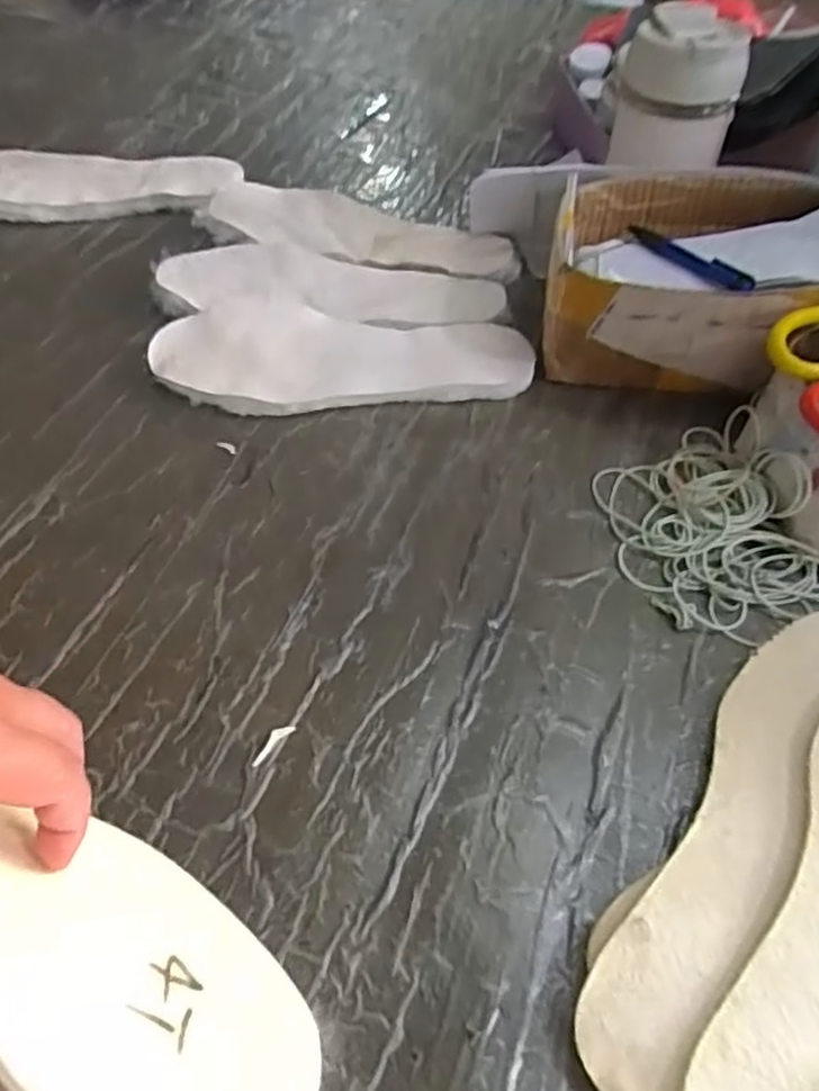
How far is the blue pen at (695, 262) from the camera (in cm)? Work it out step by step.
Opposite edges: (628, 232), (754, 288)
Actual span across the line of sight ≈ 9.1 cm
Span in pixels = √((754 − 628)² + (288 − 232)²) = 138 px
Focal length ≈ 760 px
Distance = focal length × actual span ÷ span in pixels = 760 × 9.1 ÷ 138 = 50.1 cm
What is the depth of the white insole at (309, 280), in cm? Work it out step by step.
Opposite edges: (155, 271), (507, 299)
Actual span across the line of sight ≈ 26.8 cm
Span in pixels = √((507 − 155)² + (299 − 271)²) = 353 px
Distance = focal length × actual span ÷ span in pixels = 760 × 26.8 ÷ 353 = 57.7 cm
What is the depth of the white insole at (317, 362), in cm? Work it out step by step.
Opposite edges: (146, 352), (534, 374)
Actual span across the line of sight ≈ 27.3 cm
Span in pixels = √((534 − 146)² + (374 − 352)²) = 389 px
Distance = focal length × actual span ÷ span in pixels = 760 × 27.3 ÷ 389 = 53.3 cm
